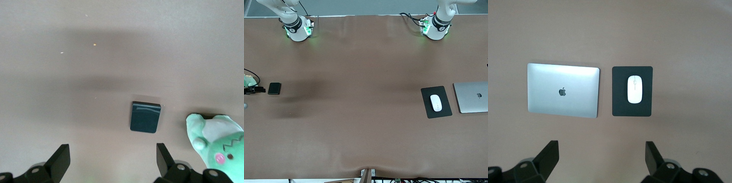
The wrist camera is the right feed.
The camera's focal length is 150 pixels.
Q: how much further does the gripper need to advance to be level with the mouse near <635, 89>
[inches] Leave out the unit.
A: 16.5
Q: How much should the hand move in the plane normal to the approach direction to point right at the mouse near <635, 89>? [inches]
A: right 4.0 / up 1.6
